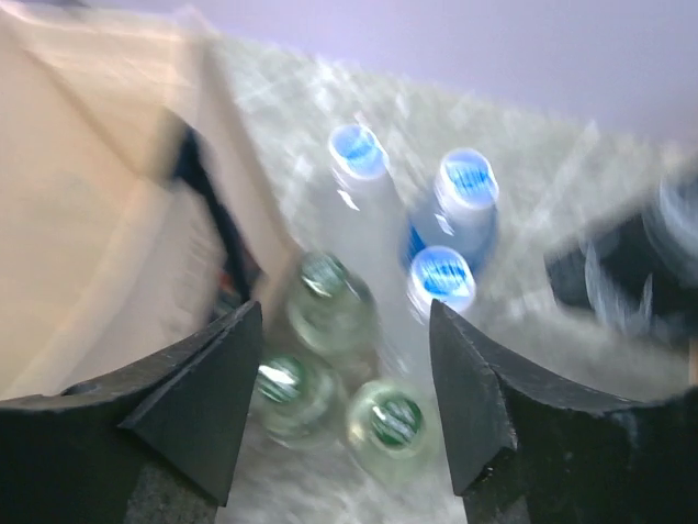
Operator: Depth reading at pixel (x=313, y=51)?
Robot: around 59.7 cm
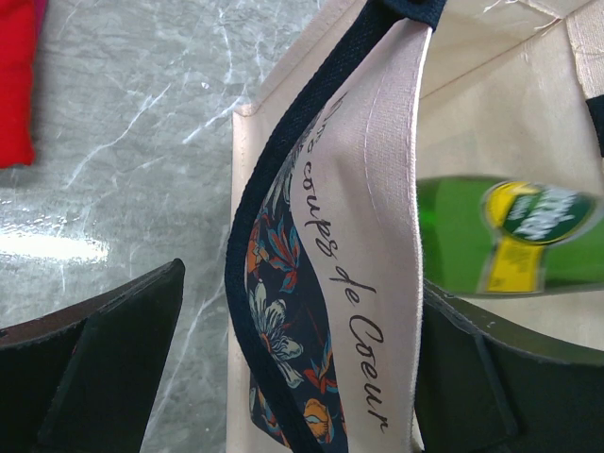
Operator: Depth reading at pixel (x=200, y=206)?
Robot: around 33.7 cm
